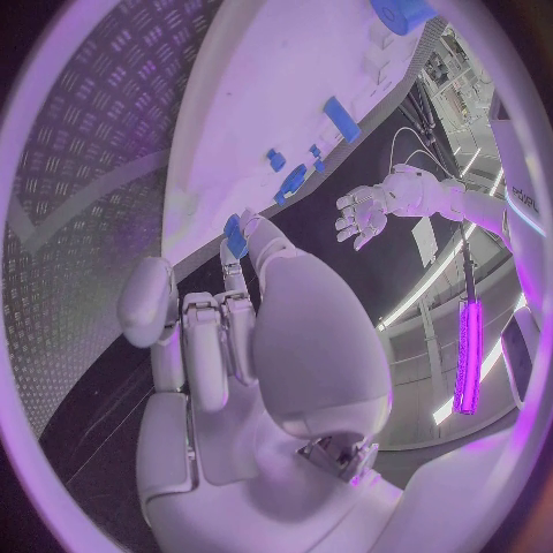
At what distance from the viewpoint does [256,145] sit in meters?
0.100

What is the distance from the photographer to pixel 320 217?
3.307 feet

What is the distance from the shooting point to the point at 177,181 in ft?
0.269

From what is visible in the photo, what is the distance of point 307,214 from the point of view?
102.2 centimetres

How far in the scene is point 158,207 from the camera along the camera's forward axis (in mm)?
96

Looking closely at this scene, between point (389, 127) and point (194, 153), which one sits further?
point (389, 127)

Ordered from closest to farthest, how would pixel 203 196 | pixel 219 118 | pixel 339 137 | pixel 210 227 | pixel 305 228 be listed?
pixel 219 118 → pixel 203 196 → pixel 210 227 → pixel 339 137 → pixel 305 228

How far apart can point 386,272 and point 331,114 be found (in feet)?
4.190

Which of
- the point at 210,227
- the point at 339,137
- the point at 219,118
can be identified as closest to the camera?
the point at 219,118

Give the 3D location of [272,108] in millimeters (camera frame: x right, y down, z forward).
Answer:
(1, -85, 77)

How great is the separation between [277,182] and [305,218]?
843 millimetres

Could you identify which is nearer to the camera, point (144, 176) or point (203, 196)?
point (144, 176)

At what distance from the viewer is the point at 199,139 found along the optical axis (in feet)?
0.204

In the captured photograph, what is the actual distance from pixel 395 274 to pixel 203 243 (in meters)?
1.380

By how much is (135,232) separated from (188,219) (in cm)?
5.2

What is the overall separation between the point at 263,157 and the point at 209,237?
0.133 meters

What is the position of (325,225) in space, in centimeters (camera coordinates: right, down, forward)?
(37.8, -28.3, 102.6)

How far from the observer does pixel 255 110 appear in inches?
2.72

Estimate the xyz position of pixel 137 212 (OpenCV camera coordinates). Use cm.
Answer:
(-9.2, -3.5, 8.0)

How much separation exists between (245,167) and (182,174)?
56mm

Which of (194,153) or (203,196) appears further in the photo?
(203,196)

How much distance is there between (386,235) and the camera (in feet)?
3.158

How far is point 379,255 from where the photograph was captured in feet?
3.334
